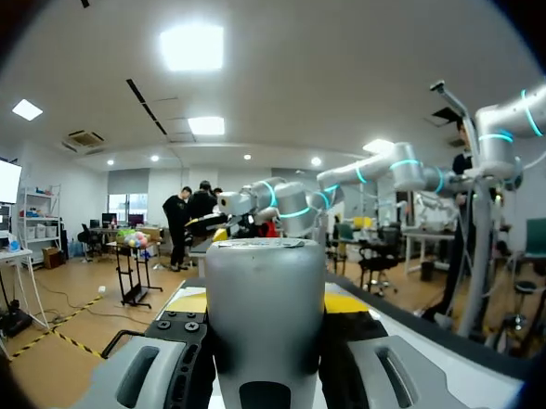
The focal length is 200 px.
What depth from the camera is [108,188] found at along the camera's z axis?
4058 mm

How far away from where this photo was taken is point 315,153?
454.4 centimetres

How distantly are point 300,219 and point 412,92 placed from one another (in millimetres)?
2691

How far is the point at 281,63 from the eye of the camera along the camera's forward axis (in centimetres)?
173.0

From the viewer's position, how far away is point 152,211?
435.7cm

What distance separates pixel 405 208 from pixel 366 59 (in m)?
4.413

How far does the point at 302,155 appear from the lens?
4.663 meters

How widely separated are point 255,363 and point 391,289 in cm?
291.4

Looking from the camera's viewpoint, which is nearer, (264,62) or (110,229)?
(264,62)

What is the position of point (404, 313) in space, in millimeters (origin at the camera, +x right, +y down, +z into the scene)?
(362, 294, 389)

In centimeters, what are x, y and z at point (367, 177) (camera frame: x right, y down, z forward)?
(40.3, -11.7, 77.0)

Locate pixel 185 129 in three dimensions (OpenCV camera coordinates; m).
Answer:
(-1.585, -1.378, 3.142)

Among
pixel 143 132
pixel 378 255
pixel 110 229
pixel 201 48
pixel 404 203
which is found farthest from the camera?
pixel 404 203

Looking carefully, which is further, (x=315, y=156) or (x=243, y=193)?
(x=315, y=156)

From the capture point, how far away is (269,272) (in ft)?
0.220

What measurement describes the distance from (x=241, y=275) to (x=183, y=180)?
515.2 cm

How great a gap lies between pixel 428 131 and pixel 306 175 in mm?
3247

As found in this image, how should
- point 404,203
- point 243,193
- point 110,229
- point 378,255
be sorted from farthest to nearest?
point 404,203
point 110,229
point 378,255
point 243,193

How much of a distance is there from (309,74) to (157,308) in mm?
3218

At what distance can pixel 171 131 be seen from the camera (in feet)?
10.155

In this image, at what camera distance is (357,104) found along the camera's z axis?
244.6 cm

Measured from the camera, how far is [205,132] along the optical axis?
10.814 feet

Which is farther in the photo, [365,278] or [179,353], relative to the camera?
[365,278]
